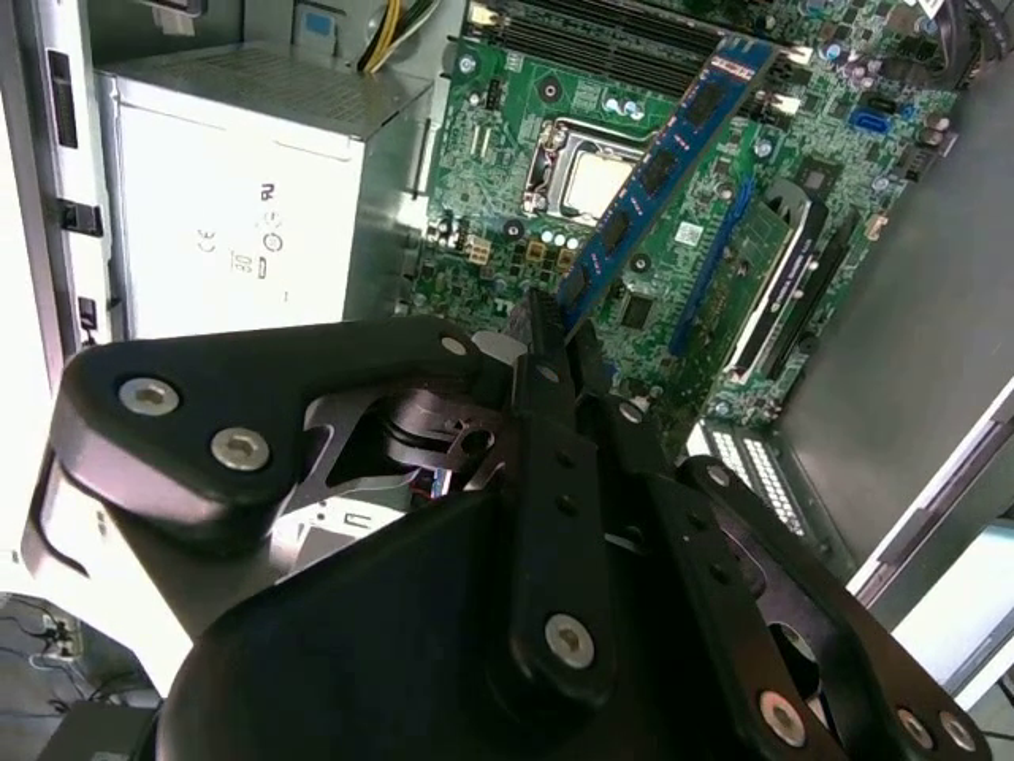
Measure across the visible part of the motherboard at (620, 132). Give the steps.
Real size ≈ 24.7 cm
Endpoints: (458, 43), (859, 265)
Size in the image = √((859 − 458)² + (265 − 43)²) = 458 px
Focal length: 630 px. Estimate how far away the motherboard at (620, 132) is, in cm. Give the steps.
Depth = focal length × real size ÷ size in the image = 630 × 24.7 ÷ 458 = 34.0 cm
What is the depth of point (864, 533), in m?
0.31
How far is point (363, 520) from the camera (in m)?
0.26
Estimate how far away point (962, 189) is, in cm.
28.9
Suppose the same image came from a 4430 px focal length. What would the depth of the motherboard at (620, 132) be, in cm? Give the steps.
Depth = focal length × real size ÷ size in the image = 4430 × 24.7 ÷ 458 = 238.9 cm
